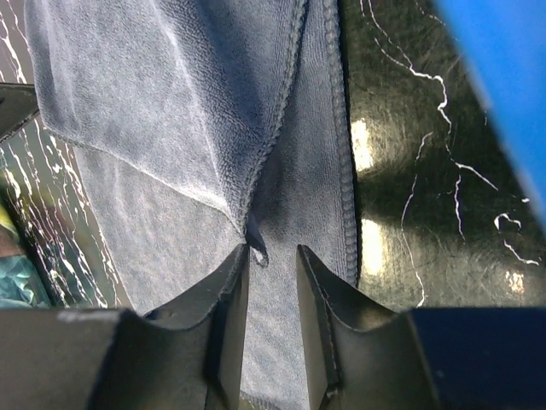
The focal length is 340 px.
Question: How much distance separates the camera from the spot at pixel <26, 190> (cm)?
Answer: 43.6

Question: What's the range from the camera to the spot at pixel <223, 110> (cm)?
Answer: 15.9

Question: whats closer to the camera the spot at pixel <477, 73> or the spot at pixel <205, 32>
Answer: spot at pixel <477, 73>

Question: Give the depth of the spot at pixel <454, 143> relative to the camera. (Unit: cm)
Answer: 12.8

